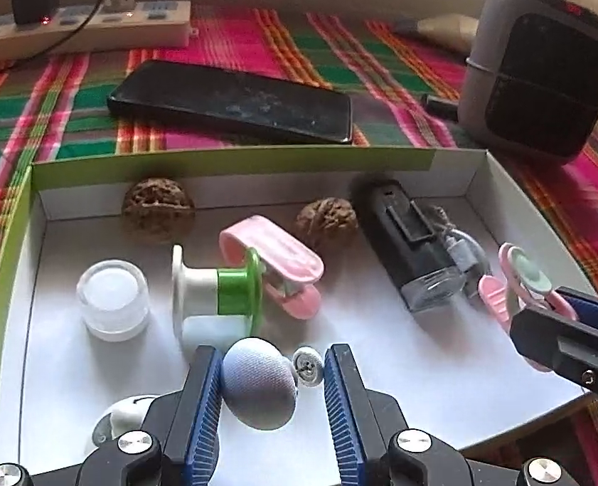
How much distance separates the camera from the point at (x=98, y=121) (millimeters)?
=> ~254 millimeters
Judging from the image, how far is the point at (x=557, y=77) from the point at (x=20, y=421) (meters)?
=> ~0.360 meters
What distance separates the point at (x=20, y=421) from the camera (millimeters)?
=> ~120 millimeters
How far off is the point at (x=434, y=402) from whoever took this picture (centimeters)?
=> ~15.9 centimeters
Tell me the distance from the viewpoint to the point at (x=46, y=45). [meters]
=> ~0.313 meters
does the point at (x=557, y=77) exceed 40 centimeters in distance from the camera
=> no
